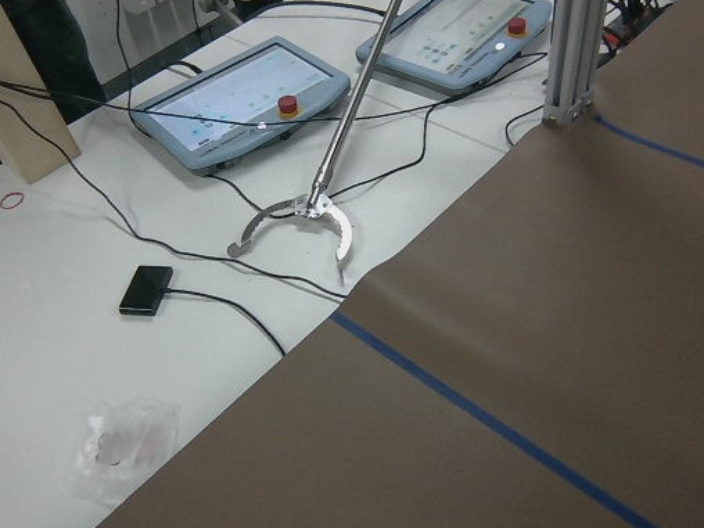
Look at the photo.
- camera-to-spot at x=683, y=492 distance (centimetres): 46.3
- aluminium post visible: YES
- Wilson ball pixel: No Wilson ball in this image
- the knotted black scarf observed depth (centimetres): Not in frame
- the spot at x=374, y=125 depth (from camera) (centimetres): 96.5
